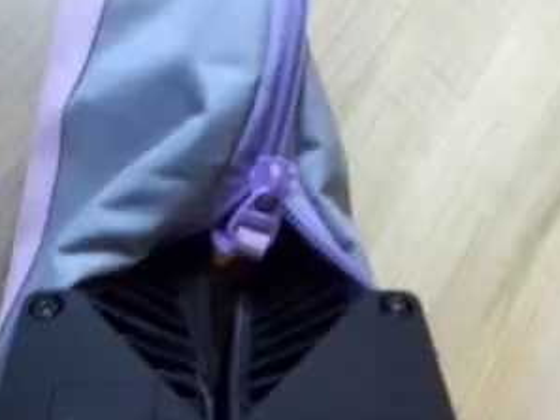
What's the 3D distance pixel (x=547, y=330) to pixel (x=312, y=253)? 23.5 centimeters.
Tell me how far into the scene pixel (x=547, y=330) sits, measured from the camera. 36.6 centimeters.
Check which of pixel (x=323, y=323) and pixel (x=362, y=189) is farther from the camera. Pixel (x=362, y=189).
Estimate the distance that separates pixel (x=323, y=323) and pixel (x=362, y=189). 13.5 centimeters.
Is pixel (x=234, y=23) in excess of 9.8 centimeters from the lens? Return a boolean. True
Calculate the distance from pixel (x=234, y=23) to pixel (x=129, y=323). 7.8 centimeters.
